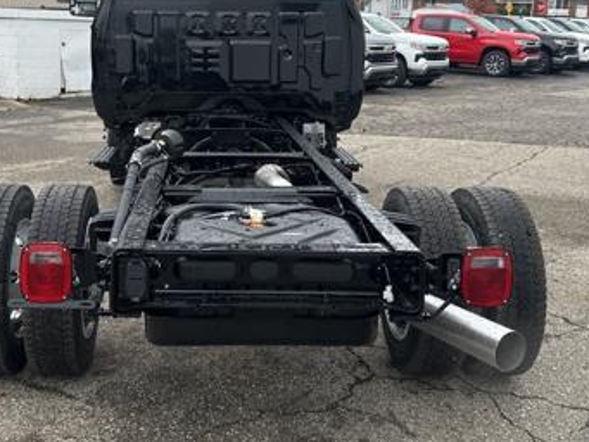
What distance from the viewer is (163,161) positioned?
3.83 metres

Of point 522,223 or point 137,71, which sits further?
point 137,71

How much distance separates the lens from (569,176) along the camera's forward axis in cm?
855

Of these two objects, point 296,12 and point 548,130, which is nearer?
point 296,12

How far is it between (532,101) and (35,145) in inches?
435

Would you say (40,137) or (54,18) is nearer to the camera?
(40,137)

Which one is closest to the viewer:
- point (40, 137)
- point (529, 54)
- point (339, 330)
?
point (339, 330)

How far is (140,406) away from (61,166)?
5351mm

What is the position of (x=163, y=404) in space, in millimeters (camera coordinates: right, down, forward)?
(-555, 766, 3278)

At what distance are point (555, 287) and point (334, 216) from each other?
2374mm

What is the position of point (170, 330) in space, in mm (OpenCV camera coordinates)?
(-441, 384, 2734)

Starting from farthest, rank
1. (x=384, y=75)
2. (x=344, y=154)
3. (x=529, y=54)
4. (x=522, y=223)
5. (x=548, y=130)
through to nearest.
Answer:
(x=529, y=54), (x=384, y=75), (x=548, y=130), (x=344, y=154), (x=522, y=223)

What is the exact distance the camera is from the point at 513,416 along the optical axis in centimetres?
338

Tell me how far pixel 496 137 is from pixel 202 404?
8726mm

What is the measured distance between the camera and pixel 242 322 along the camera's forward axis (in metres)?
2.71

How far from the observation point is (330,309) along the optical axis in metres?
2.67

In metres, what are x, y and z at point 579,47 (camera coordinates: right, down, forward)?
(9.03, -5.56, 24.95)

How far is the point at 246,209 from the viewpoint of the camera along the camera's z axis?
3133mm

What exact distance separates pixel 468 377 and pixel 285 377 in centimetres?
84

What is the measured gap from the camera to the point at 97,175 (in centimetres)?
773

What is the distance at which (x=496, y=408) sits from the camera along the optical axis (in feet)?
11.3

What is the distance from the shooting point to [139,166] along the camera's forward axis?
3.65 meters

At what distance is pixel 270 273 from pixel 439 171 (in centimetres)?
616
